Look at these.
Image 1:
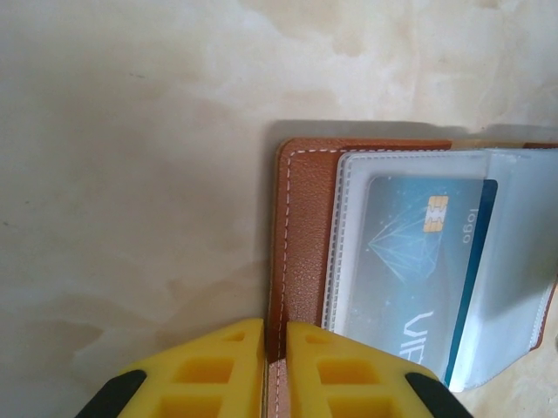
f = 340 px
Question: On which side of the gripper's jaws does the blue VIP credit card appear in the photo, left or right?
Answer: right

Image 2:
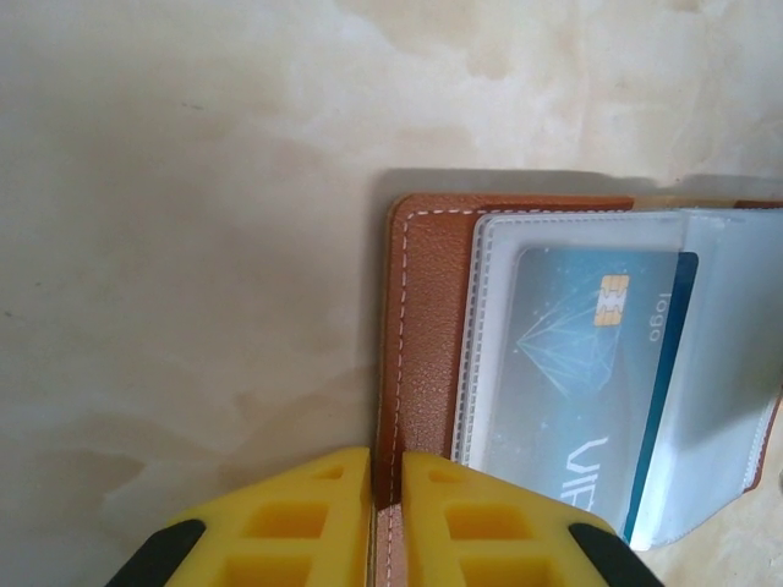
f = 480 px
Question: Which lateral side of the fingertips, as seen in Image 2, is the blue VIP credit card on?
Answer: right

